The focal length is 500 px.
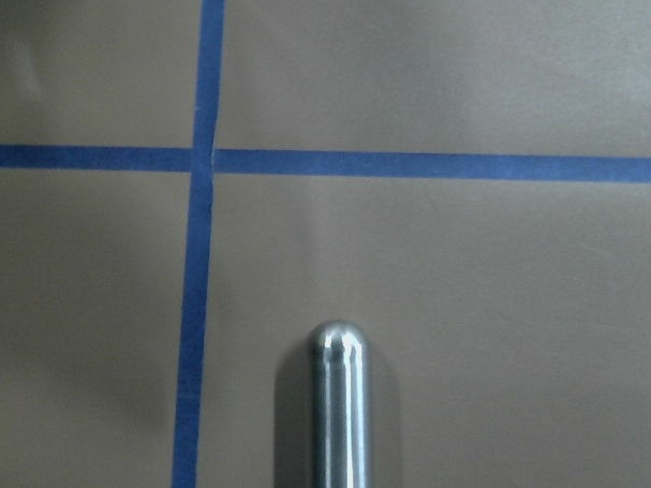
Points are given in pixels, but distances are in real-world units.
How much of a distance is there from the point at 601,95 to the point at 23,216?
9.17 inches

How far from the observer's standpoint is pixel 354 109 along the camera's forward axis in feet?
0.647

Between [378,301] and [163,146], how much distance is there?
0.105 meters

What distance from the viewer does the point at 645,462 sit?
0.181m

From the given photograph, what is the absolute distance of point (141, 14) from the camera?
205mm

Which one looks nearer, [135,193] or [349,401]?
[349,401]

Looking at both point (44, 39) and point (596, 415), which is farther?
point (44, 39)

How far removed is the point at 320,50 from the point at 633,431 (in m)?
0.188

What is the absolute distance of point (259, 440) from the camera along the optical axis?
18.9 centimetres

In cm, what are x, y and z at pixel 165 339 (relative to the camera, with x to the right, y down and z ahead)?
(-6.2, 3.7, 19.4)

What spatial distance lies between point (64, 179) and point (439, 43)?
15.9cm

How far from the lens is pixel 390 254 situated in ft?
0.629

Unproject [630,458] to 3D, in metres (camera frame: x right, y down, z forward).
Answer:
(0.112, 0.079, 0.182)

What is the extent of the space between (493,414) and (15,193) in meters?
0.206

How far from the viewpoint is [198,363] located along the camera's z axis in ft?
0.631

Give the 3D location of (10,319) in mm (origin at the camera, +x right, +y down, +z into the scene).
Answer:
(-125, 30, 197)

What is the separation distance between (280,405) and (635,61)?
19.1 centimetres

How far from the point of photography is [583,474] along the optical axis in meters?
0.182

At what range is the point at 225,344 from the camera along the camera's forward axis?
19.2 cm

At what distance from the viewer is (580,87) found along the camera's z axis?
0.193 meters
